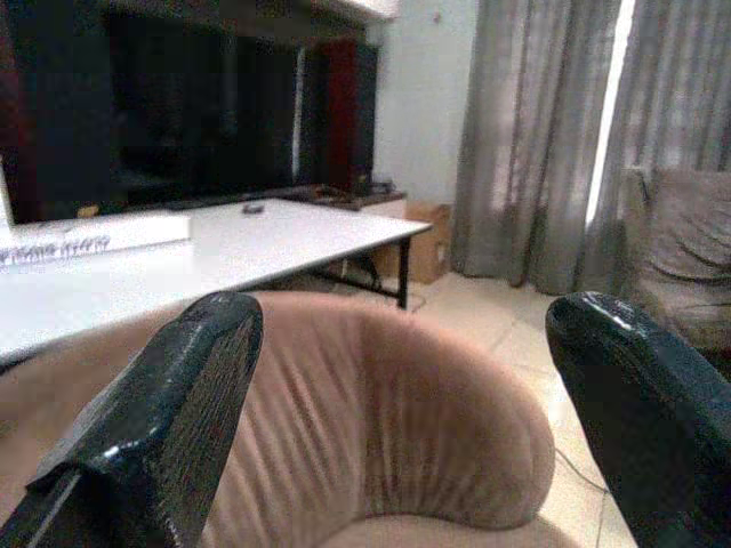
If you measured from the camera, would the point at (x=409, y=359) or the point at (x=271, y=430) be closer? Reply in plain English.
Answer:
Between the point at (x=271, y=430) and the point at (x=409, y=359), the nearer to the camera turns out to be the point at (x=271, y=430).
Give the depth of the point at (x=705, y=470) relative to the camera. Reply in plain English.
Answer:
The point at (x=705, y=470) sits 6.1 cm from the camera.
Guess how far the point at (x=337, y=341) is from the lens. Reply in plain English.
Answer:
The point at (x=337, y=341) appears at a camera distance of 77.1 cm.
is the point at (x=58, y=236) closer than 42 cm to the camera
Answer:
No.
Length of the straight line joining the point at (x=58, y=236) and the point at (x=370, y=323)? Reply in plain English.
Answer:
The actual distance between the point at (x=58, y=236) and the point at (x=370, y=323) is close to 67.8 cm.
